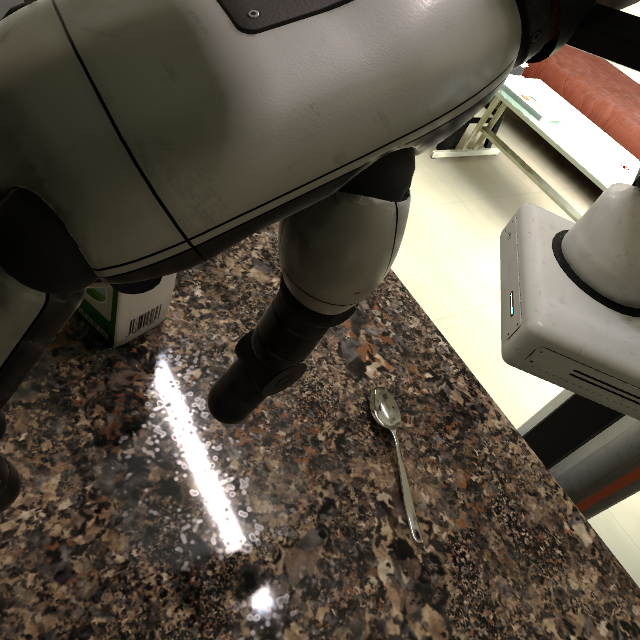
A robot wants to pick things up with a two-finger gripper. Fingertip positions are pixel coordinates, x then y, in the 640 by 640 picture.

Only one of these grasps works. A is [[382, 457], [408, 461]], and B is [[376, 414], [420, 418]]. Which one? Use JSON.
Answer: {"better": "A", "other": "slips"}

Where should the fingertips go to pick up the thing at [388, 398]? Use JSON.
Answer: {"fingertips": [[376, 446], [405, 449]]}

